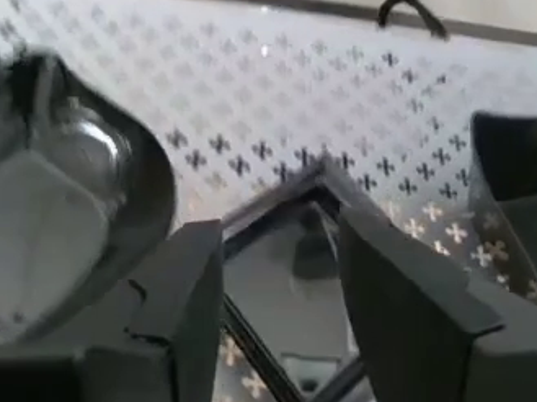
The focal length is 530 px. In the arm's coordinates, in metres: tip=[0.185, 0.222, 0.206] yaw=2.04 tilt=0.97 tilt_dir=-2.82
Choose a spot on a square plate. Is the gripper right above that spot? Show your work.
Square plate: pixel (291, 263)
Spot straight below the gripper: (215, 315)
Error right in the image ≈ 0.022 m
Error up in the image ≈ 0.016 m
Image right, in the arm's axes = (cos(yaw), sin(yaw)) = (cos(2.04), sin(2.04)) = (-0.452, 0.892)
Image up, in the arm's axes = (-sin(yaw), cos(yaw)) = (-0.892, -0.452)
Move = error right × image right + error up × image up = 0.022 × (-0.452, 0.892) + 0.016 × (-0.892, -0.452) = (-0.024, 0.012) m
New position = tip + move = (0.185, 0.222) + (-0.024, 0.012) = (0.161, 0.234) m
Length of the move = √((-0.024)² + 0.012²) = 0.027 m
Lined up (within 0.02 m)? 0.027 ≥ 0.02, so no
